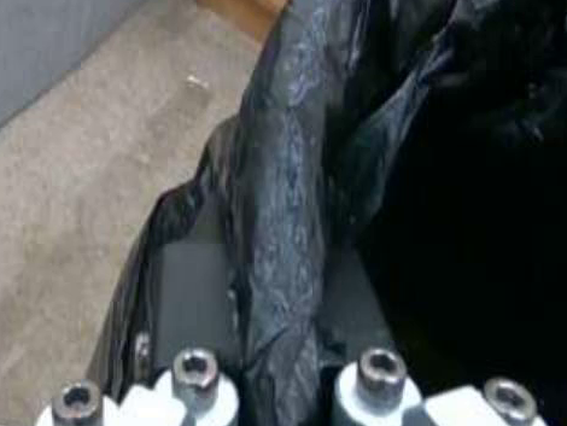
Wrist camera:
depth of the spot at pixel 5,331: 53.4 centimeters
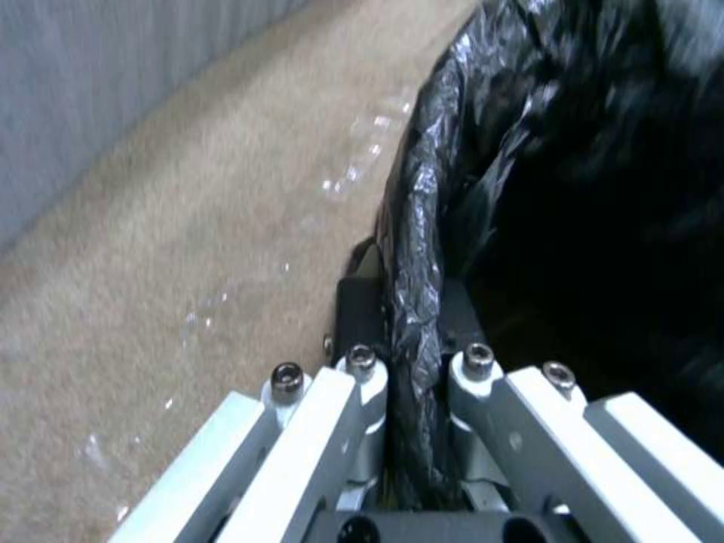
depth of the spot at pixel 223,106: 42.9 centimeters
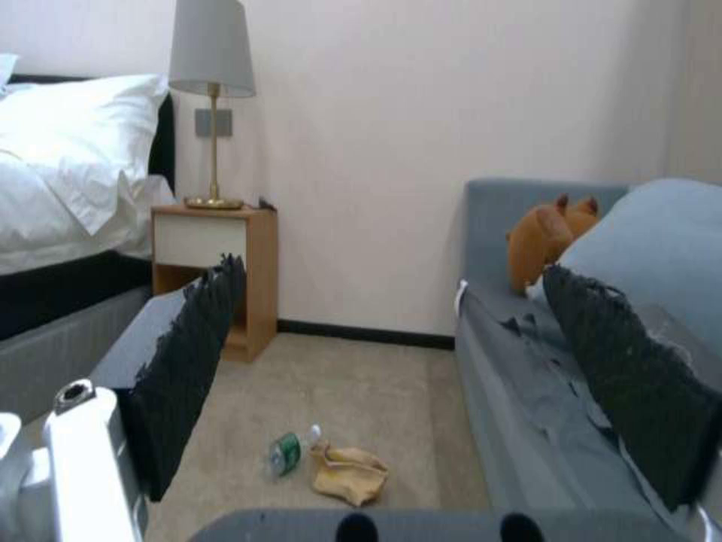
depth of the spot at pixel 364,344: 166.2 centimeters
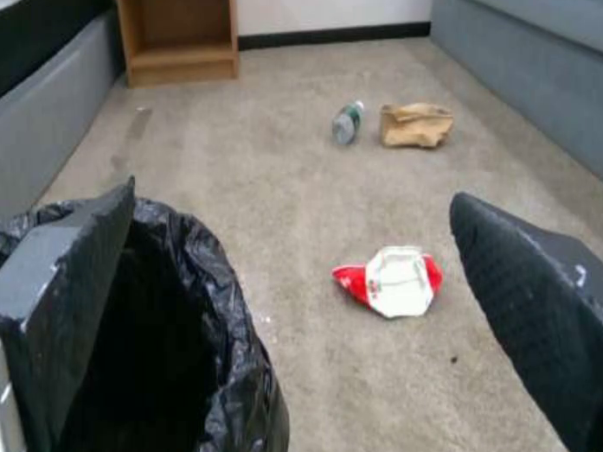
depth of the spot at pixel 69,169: 101.2 centimeters
